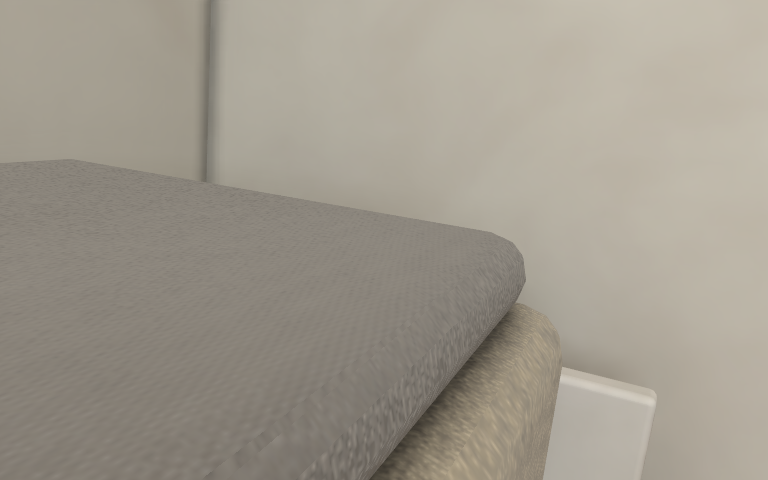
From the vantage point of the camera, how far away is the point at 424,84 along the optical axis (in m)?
0.970

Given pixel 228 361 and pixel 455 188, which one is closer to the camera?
pixel 228 361

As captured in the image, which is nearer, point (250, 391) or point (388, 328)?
point (250, 391)

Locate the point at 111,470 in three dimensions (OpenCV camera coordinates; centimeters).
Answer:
(-7.9, 6.7, 17.8)

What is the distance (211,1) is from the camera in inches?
43.54

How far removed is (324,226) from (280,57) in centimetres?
63.7

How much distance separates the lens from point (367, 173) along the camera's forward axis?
103.8 centimetres

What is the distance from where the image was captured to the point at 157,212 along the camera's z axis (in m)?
0.517

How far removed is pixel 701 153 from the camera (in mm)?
829

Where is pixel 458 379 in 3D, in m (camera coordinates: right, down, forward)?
(0.053, 0.099, 0.436)

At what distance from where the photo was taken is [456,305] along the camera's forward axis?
0.393m

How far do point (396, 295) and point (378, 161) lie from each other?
68.5 cm

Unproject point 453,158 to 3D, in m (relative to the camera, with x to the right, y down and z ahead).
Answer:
(0.110, -0.129, 0.972)

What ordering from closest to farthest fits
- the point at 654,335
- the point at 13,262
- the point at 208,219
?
1. the point at 13,262
2. the point at 208,219
3. the point at 654,335

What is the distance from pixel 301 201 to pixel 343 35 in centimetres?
48.5

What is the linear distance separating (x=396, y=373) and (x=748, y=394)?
76.7 centimetres

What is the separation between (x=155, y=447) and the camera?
0.191 metres

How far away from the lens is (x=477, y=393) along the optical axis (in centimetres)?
42.6

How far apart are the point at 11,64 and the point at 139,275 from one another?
61.1cm

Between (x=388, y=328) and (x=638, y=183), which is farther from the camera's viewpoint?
(x=638, y=183)

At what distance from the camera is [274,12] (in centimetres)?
105.8

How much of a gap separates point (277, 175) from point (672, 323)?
0.692 m

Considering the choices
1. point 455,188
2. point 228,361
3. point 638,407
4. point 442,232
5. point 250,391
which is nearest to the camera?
point 250,391
